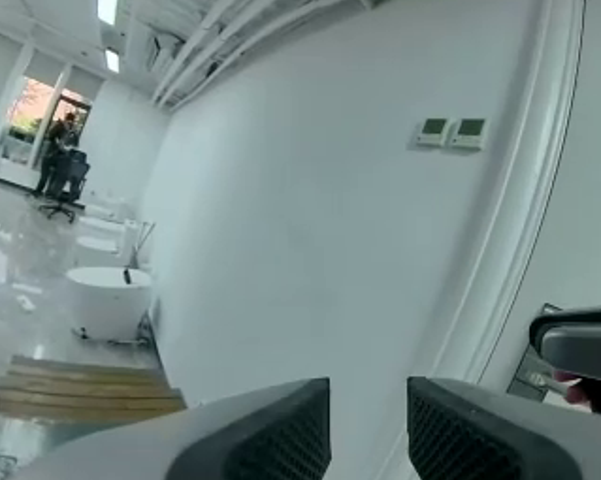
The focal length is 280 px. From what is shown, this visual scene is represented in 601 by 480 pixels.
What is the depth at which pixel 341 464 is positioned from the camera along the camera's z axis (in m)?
0.66

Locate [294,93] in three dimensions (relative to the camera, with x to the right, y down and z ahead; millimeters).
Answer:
(-53, -772, 1429)

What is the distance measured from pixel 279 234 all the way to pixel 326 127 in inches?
18.55

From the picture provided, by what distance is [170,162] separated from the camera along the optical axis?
12.163ft

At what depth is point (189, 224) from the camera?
2.22 meters

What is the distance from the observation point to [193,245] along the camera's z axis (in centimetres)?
200.3

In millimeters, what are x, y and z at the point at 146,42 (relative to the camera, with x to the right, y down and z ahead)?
(-2051, -2431, 3118)

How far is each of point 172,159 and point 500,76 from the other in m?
3.86

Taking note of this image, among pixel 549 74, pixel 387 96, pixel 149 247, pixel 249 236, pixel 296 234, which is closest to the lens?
pixel 549 74

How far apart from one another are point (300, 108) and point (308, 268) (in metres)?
0.82

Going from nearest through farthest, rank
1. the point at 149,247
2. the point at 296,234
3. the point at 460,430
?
the point at 460,430 < the point at 296,234 < the point at 149,247

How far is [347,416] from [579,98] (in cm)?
98.4

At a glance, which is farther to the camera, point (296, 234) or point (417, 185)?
point (296, 234)

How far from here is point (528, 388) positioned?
37.6 centimetres

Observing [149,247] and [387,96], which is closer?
[387,96]

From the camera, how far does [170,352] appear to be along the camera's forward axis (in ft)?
6.38

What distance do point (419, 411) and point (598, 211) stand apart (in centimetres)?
57.7

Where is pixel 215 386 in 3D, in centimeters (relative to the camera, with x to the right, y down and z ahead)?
(-43.3, 70.2, 131.4)

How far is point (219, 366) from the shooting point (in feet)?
4.32

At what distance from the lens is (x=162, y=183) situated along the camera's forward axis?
3.70 metres

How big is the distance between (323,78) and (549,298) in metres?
1.28

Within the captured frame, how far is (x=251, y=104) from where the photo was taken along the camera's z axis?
189.6cm

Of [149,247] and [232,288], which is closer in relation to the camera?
[232,288]
